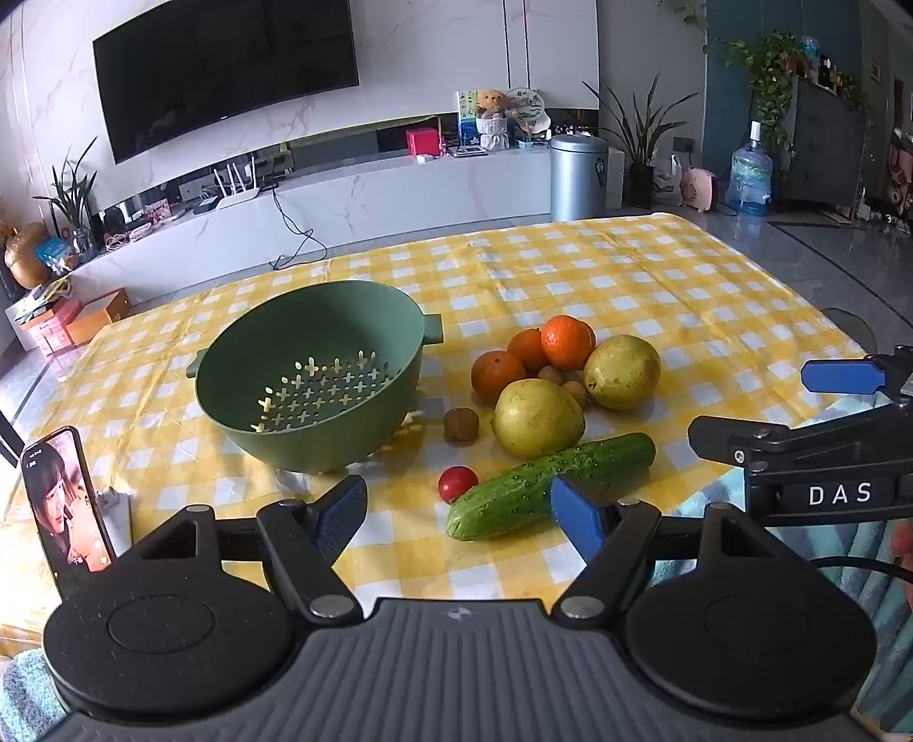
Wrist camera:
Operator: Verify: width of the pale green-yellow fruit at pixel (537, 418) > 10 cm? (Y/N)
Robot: N
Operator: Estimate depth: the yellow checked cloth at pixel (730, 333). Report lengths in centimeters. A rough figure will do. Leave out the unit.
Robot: 42
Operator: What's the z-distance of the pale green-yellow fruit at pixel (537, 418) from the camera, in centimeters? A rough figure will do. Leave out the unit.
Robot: 28
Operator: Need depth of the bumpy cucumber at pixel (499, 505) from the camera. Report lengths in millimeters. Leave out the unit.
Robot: 254
